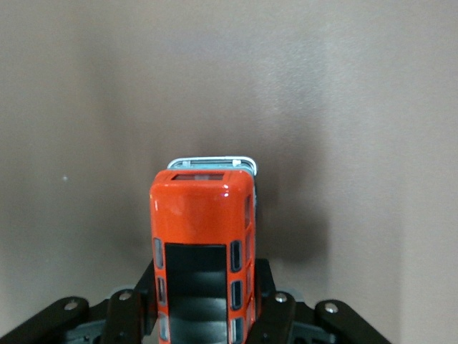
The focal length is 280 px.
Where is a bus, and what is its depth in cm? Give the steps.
Pixel: (202, 197)
Edges: (152, 250), (254, 250)
Size in the image = 254 - 152 = 102 px
Physical size: about 4.6 cm
Depth = focal length * physical size / size in the image = 280 * 4.6 / 102 = 12.6 cm
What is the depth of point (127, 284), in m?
0.19
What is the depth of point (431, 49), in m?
0.14
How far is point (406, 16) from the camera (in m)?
0.14
